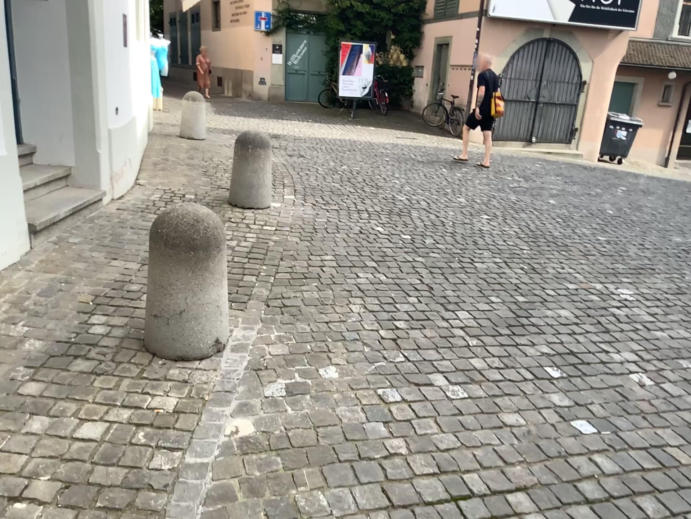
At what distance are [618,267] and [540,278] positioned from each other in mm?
1022

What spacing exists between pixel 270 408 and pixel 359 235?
2652mm

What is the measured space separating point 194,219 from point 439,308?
170cm

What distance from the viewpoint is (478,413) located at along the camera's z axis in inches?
98.3

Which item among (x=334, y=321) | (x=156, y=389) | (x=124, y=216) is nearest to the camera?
(x=156, y=389)

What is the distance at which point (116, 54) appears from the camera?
4789mm

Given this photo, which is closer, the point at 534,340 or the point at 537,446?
the point at 537,446

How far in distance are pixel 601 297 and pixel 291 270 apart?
88.3 inches

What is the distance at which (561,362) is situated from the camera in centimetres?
307

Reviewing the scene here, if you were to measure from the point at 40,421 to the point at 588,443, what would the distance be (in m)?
2.16

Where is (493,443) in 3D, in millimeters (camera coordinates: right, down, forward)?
(619, 736, 2305)

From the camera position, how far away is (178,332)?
8.59 ft

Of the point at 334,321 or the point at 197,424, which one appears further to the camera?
the point at 334,321

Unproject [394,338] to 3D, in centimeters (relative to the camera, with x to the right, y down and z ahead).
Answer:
(29, 42, 311)

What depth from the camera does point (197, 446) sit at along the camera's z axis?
209 centimetres

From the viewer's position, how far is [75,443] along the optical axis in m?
2.03

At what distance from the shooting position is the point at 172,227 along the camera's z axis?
2504mm

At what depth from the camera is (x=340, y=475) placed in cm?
201

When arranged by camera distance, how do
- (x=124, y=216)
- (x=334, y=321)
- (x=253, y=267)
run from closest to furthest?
(x=334, y=321)
(x=253, y=267)
(x=124, y=216)

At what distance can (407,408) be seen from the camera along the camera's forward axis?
2.47 metres

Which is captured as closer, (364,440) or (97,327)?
(364,440)

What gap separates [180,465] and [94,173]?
10.8 ft

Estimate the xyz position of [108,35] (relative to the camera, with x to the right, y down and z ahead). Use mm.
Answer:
(-1830, -1770, 4527)
